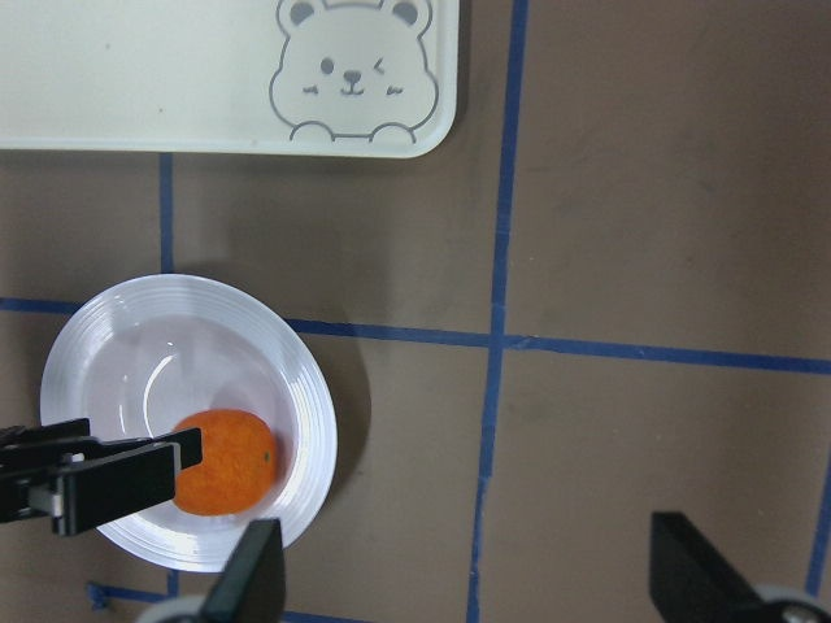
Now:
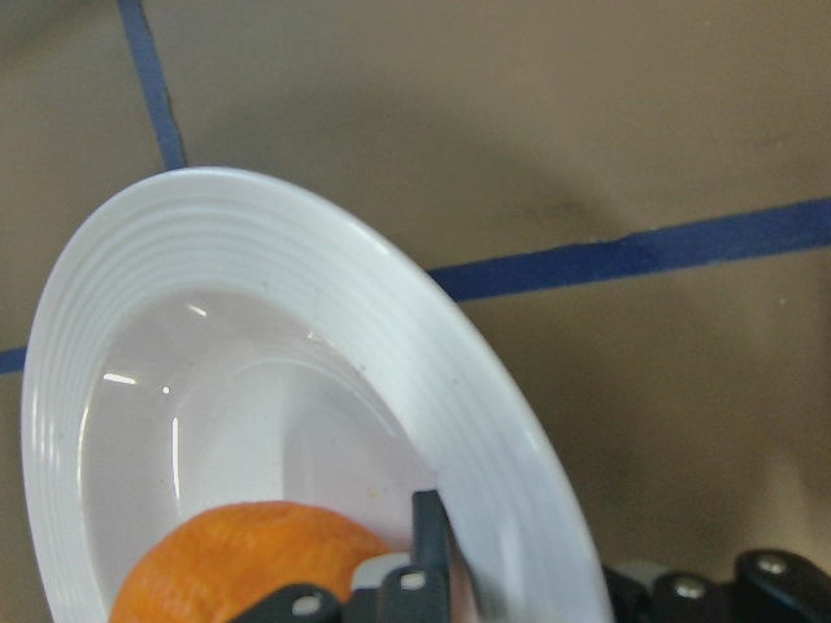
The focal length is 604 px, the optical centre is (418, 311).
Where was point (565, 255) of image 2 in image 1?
[330, 325]
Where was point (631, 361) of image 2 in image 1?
[343, 363]
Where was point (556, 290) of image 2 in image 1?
[325, 335]
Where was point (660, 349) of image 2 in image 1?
[352, 361]
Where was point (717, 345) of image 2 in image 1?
[369, 363]
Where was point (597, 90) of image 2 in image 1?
[350, 279]
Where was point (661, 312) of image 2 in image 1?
[355, 349]
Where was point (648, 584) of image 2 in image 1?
on the gripper
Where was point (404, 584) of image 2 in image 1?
on the gripper
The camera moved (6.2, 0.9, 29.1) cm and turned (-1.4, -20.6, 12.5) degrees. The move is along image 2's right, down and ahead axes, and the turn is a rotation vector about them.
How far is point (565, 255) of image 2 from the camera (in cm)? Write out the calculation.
Same point in image 1: (330, 325)
Lens distortion: small
With the camera's turn undone = (330, 325) rotated by (1.4, 20.6, -12.5) degrees = (552, 305)
Shift in y = 305 − 255 = 50 px
Pixels from centre = 305 − 311 = -6 px
Depth = (focal length × move down − pixels from centre × move ahead) / shift = (604 × 0.9 − (-6) × 29.1) / 50 = (543.6 − (-174.6)) / 50 = 718.2 / 50 = 14.4 cm
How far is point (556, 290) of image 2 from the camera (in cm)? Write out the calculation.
Same point in image 1: (325, 335)
Lens distortion: small
With the camera's turn undone = (325, 335) rotated by (1.4, 20.6, -12.5) degrees = (549, 316)
Shift in y = 316 − 290 = 26 px
Pixels from centre = 316 − 311 = 5 px
Depth = (focal length × move down − pixels from centre × move ahead) / shift = (604 × 0.9 − 5 × 29.1) / 26 = (543.6 − 145.5) / 26 = 398.1 / 26 = 15.3 cm
